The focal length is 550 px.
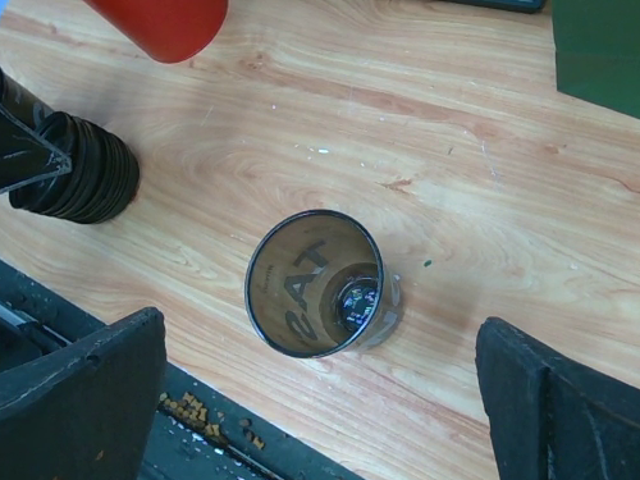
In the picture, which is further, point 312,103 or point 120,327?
point 312,103

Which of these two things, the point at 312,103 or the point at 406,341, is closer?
the point at 406,341

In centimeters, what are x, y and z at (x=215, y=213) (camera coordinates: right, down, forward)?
(-9.0, -2.3, 48.3)

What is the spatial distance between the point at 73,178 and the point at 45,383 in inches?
16.36

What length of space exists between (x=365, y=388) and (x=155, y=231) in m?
0.246

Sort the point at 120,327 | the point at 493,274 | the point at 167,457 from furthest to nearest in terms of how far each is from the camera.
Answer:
the point at 167,457, the point at 493,274, the point at 120,327

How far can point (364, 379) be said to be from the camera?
38.8cm

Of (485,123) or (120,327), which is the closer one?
(120,327)

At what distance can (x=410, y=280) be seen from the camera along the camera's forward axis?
15.54 inches

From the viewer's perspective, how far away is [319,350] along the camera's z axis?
1.110 feet

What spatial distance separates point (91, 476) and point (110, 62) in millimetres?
572

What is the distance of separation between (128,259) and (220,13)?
0.251m

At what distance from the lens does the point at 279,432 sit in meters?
0.421

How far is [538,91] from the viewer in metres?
0.394

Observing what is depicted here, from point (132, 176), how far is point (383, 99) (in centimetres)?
24.3

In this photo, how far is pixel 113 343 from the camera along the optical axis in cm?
11.9

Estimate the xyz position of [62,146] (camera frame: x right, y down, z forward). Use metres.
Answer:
(-0.216, -0.078, 0.469)

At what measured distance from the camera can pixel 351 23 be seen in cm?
47.9

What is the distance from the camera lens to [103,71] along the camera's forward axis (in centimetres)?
59.7

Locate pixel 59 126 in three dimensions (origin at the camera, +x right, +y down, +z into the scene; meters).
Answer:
(-0.220, -0.096, 0.473)

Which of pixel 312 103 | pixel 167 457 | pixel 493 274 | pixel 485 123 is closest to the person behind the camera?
pixel 493 274

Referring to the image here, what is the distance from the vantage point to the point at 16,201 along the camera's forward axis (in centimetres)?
47.8

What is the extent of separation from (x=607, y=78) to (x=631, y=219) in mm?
91
